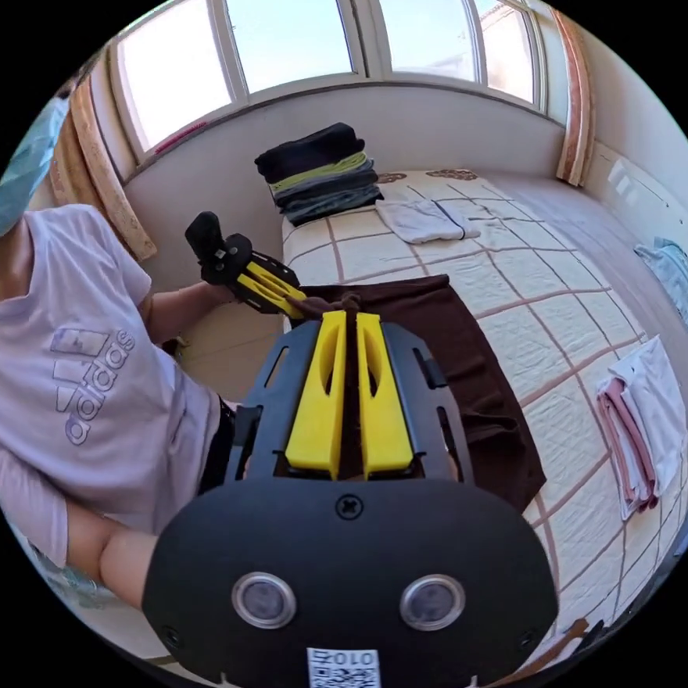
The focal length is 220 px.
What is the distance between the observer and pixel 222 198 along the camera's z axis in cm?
98.3

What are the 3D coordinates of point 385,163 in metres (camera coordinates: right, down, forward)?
(0.211, -0.983, 0.943)

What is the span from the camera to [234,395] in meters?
1.161

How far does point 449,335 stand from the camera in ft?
1.238

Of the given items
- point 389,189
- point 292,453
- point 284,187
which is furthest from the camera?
point 389,189

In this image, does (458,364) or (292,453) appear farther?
(458,364)

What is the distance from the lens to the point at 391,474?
0.197ft

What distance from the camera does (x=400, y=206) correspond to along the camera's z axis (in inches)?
27.25

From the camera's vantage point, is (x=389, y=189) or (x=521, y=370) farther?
(x=389, y=189)

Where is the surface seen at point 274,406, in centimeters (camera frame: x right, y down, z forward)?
(-2.5, 2.2, 7.5)

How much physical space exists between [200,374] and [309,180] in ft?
4.344

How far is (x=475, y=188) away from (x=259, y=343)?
147.6 centimetres

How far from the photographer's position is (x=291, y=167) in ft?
2.004

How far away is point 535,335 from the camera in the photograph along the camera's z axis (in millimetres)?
350

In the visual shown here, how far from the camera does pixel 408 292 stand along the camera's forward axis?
442 millimetres

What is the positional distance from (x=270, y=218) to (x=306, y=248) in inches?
28.32

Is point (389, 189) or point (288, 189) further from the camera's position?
point (389, 189)

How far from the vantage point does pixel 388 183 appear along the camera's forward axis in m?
0.862

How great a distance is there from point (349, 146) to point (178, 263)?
4.390 ft

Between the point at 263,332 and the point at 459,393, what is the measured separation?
50.36 inches

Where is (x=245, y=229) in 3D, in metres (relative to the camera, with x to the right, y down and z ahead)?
(-0.602, -0.691, 1.155)

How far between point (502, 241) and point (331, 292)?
0.553m

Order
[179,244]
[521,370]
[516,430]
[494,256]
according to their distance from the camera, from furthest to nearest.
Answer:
[179,244]
[494,256]
[521,370]
[516,430]
